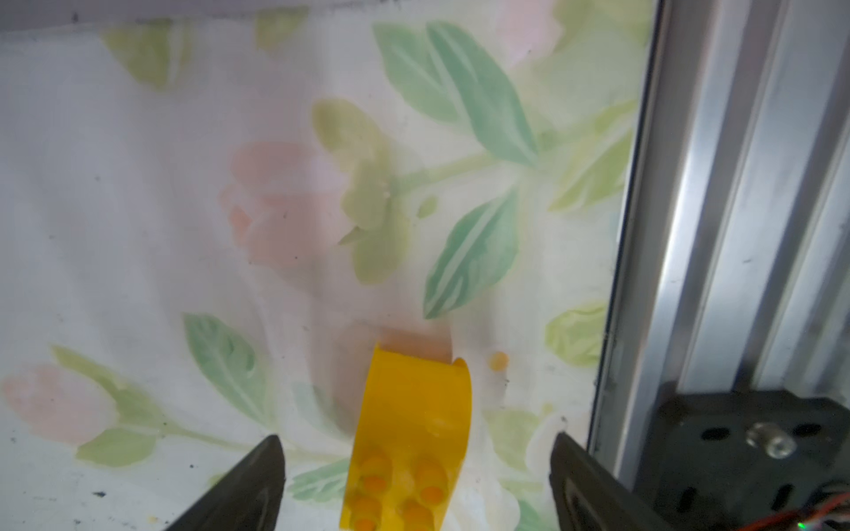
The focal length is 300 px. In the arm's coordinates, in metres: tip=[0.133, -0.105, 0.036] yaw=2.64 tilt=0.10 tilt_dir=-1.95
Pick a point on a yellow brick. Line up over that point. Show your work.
Yellow brick: pixel (417, 403)
Going straight down, the gripper lands at: (419, 445)
Offset right in the picture ≈ -0.001 m
Offset up in the picture ≈ 0.011 m
Picture right, in the arm's axes = (cos(yaw), sin(yaw)) = (cos(2.64), sin(2.64)) = (-0.877, 0.481)
Picture up, in the arm's axes = (-sin(yaw), cos(yaw)) = (-0.481, -0.877)
Move = offset right × picture right + offset up × picture up = -0.001 × (-0.877, 0.481) + 0.011 × (-0.481, -0.877) = (-0.004, -0.010) m
Target = tip + move = (0.133, -0.105) + (-0.004, -0.010) = (0.129, -0.115) m
Distance to move = √((-0.004)² + (-0.010)²) = 0.011 m
Lined up before the move (within 0.02 m)? 0.011 < 0.02, so yes
